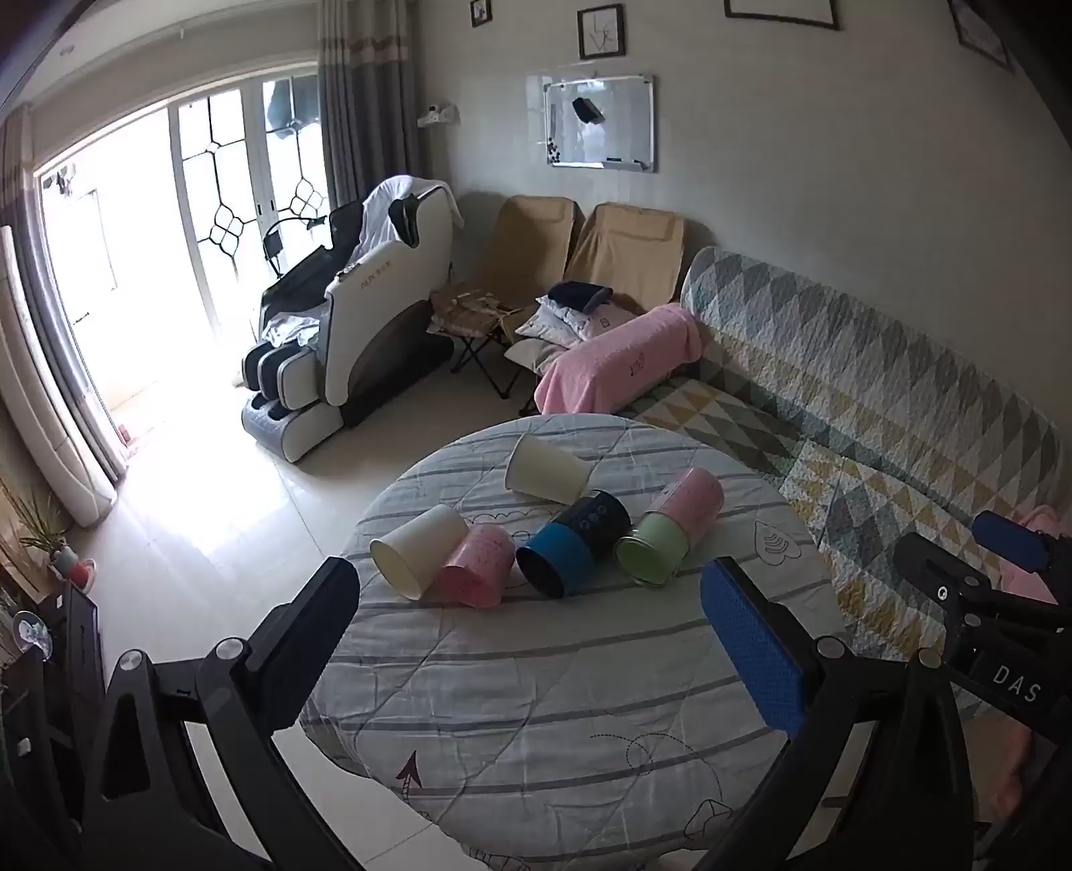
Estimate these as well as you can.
True or false: the pink towel @ x=608, y=370 is not smaller than the pink cup @ x=474, y=575 in real life?
true
If you could just squeeze the pink cup @ x=474, y=575 through an opening, would the pink towel @ x=608, y=370 make it through that same opening?
no
